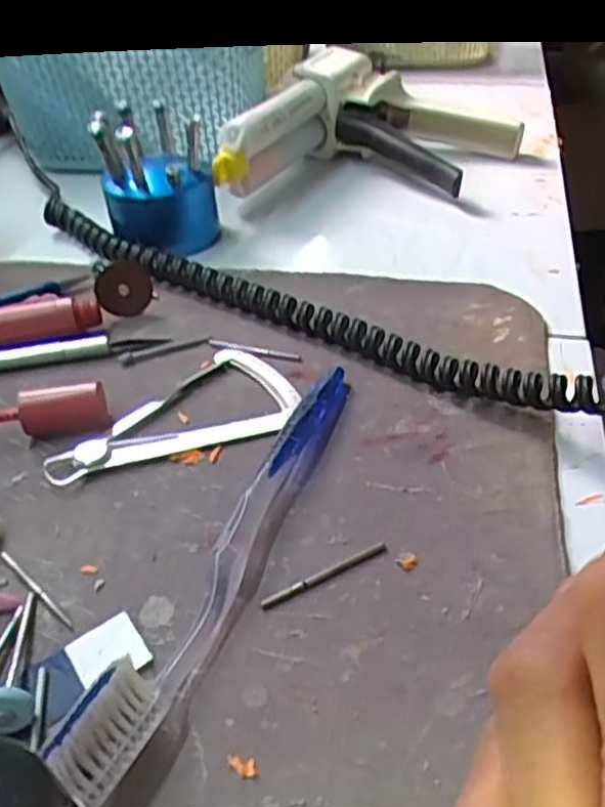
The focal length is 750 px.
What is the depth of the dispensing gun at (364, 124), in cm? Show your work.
Opposite edges: (220, 128), (524, 128)
Actual size ~ 19.3 cm
Apparent size = 524 - 220 = 304 px
Depth = focal length * actual size / apparent size = 750 * 19.3 / 304 = 47.6 cm
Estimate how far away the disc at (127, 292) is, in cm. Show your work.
Opposite edges: (93, 288), (153, 288)
Actual size ~ 2.8 cm
Apparent size = 153 - 93 = 60 px
Depth = focal length * actual size / apparent size = 750 * 2.8 / 60 = 35.0 cm
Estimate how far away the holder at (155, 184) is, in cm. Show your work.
Opposite edges: (155, 100), (190, 255)
Actual size ~ 8.6 cm
Apparent size = sqrt((190 - 155)**2 + (255 - 100)**2) = 159 px
Depth = focal length * actual size / apparent size = 750 * 8.6 / 159 = 40.6 cm
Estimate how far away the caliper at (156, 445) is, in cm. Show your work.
Opposite edges: (43, 465), (301, 398)
Actual size ~ 10.6 cm
Apparent size = sqrt((301 - 43)**2 + (465 - 398)**2) = 267 px
Depth = focal length * actual size / apparent size = 750 * 10.6 / 267 = 29.8 cm
